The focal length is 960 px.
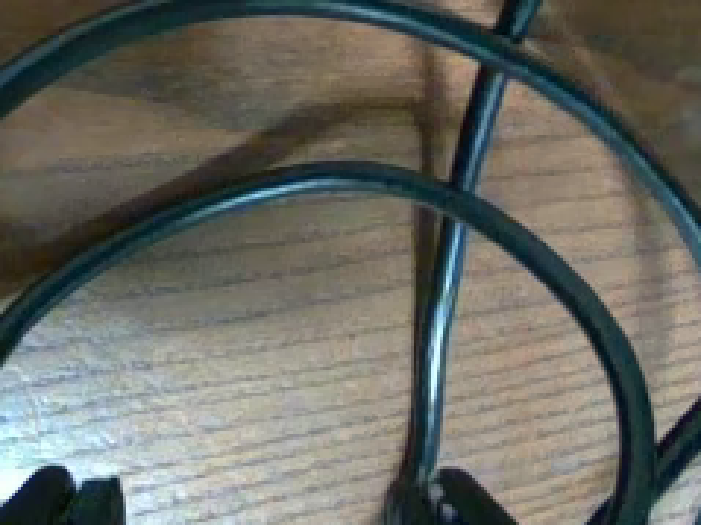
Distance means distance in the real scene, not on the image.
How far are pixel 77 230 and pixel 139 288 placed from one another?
0.013 meters

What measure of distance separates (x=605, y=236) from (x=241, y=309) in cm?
7.3

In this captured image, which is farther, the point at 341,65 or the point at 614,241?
the point at 614,241

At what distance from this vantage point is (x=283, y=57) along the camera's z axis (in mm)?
143

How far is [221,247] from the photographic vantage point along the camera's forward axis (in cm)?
14.4

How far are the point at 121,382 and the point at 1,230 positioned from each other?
29 mm

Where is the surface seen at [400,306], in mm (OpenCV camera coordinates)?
(8, 7, 163)

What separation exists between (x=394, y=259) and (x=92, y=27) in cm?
6.3

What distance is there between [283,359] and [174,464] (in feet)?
0.077

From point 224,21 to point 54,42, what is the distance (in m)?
0.026

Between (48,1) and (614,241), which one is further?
(614,241)

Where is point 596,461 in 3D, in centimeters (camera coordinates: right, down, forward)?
(4.7, 3.8, 19.2)

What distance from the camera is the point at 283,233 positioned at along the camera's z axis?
0.488 feet

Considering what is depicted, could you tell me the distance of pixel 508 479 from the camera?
0.598 ft

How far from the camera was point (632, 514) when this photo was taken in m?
0.192

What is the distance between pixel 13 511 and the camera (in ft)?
0.263

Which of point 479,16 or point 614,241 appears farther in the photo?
point 614,241

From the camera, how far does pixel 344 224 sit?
0.154m

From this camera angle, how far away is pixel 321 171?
0.146 metres

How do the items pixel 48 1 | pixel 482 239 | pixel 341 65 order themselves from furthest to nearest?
pixel 482 239 → pixel 341 65 → pixel 48 1

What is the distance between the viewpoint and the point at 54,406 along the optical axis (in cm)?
13.6

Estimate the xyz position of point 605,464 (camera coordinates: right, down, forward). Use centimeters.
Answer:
(4.9, 3.9, 19.4)

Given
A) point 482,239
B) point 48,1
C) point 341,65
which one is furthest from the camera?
point 482,239
